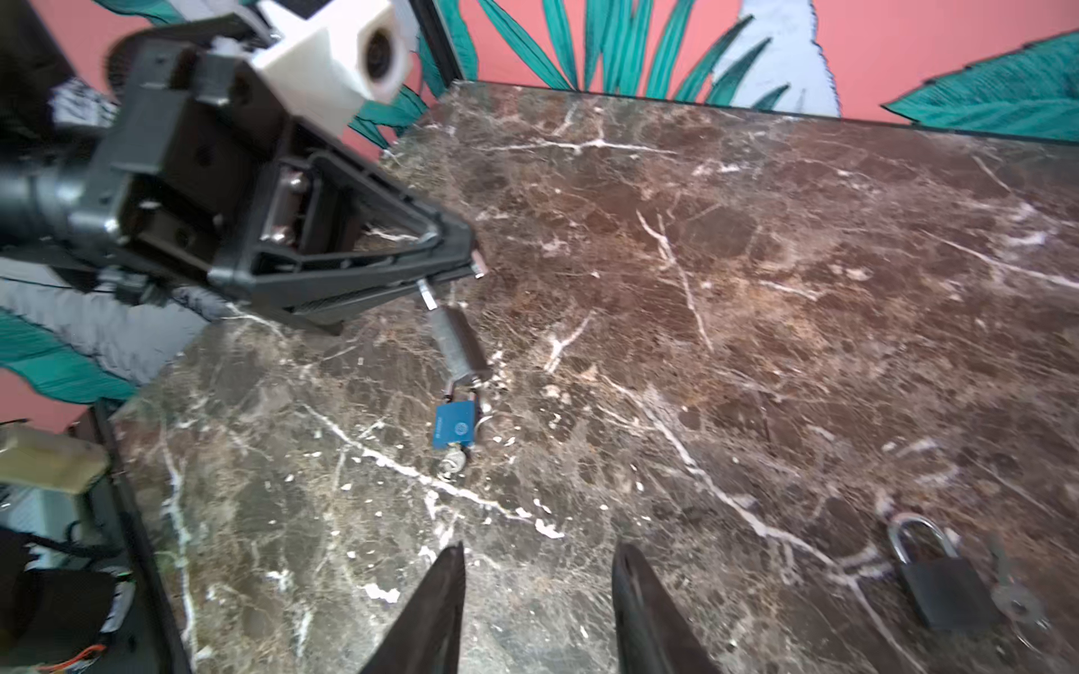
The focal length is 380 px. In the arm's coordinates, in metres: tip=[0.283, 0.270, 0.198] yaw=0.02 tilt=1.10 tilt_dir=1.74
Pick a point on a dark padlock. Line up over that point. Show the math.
Dark padlock: at (946, 588)
Where the gripper would land: (613, 605)
Error right in the picture ≈ 0.171 m
Error up in the picture ≈ 0.003 m
Picture right, in the arm's axes = (cos(yaw), sin(yaw)) = (cos(0.02), sin(0.02)) = (1.000, 0.020)
Picture up, in the arm's axes = (-sin(yaw), cos(yaw)) = (-0.020, 1.000)
Move = error right × picture right + error up × picture up = 0.171 × (1.000, 0.020) + 0.003 × (-0.020, 1.000) = (0.171, 0.006) m
New position = tip + move = (0.283, 0.270) + (0.171, 0.006) = (0.454, 0.276) m
Distance to move = √(0.171² + 0.006²) = 0.171 m
Lined up already (within 0.02 m)? 0.171 ≥ 0.02, so no
